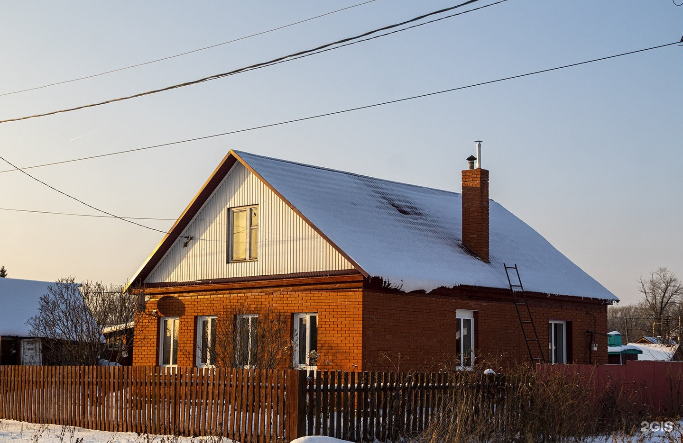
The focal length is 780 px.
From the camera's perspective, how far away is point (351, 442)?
1144 cm

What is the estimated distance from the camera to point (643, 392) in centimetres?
1638

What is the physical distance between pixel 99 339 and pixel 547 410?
12.0 metres

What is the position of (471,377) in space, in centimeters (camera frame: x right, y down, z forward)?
(223, 270, 1348)

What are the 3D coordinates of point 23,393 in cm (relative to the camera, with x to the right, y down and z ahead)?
(-680, 367, 1670)

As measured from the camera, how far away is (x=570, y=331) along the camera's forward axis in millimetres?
23719

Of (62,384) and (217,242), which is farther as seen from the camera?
(217,242)

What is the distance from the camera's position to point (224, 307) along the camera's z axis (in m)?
20.4

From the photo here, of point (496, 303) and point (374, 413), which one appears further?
point (496, 303)

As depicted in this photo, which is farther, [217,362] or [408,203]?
[408,203]

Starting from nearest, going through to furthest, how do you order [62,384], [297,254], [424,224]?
[62,384] → [297,254] → [424,224]

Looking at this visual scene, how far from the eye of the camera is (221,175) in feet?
68.0

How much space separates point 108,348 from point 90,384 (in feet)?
22.5

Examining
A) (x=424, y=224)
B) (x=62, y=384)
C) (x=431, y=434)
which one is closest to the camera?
(x=431, y=434)

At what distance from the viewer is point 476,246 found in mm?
22312

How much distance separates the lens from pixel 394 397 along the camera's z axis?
12.6 m

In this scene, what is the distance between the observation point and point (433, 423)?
1148cm

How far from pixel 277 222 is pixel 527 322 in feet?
25.6

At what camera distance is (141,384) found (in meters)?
14.3

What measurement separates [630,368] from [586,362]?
761 cm

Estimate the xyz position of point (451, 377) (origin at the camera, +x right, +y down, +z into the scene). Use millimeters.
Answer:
(1879, 2660, 13336)

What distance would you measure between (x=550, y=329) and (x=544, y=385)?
10764 millimetres

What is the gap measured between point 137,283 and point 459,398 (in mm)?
13146
